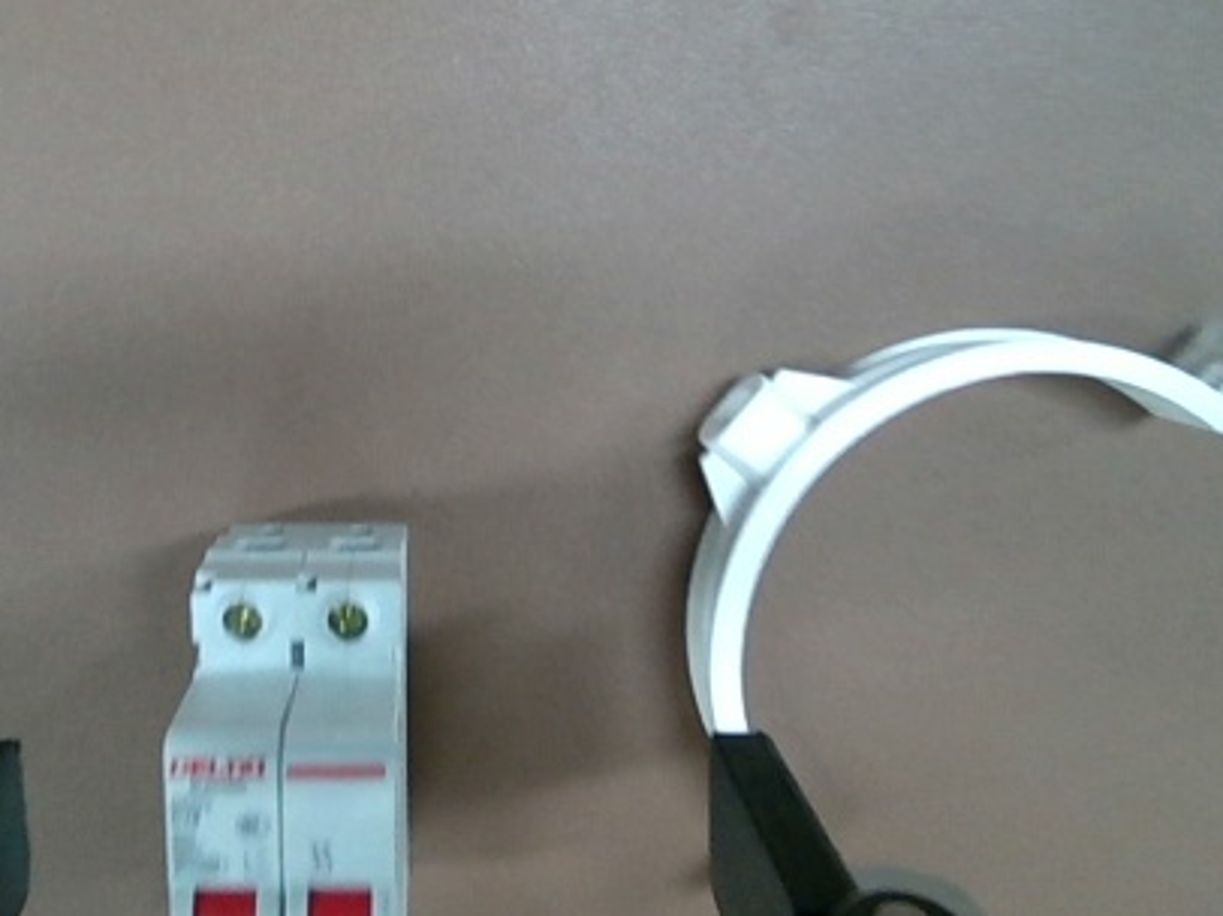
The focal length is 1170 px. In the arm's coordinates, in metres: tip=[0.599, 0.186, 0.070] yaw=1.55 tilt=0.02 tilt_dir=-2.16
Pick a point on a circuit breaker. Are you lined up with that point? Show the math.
Circuit breaker: at (296, 766)
Going straight down, the gripper lands at: (377, 696)
Offset right in the image ≈ -0.012 m
Offset up in the image ≈ -0.007 m
Image right, in the arm's axes = (cos(yaw), sin(yaw)) = (cos(1.55), sin(1.55)) = (0.021, 1.000)
Image up, in the arm's axes = (-sin(yaw), cos(yaw)) = (-1.000, 0.021)
Move = offset right * image right + offset up * image up = -0.012 * (0.021, 1.000) + (-0.007) * (-1.000, 0.021) = (0.007, -0.012) m
New position = tip + move = (0.599, 0.186) + (0.007, -0.012) = (0.606, 0.174) m
Length of the move = sqrt(0.007^2 + (-0.012)^2) = 0.014 m
Lined up (within 0.02 m)? 0.014 < 0.02, so yes
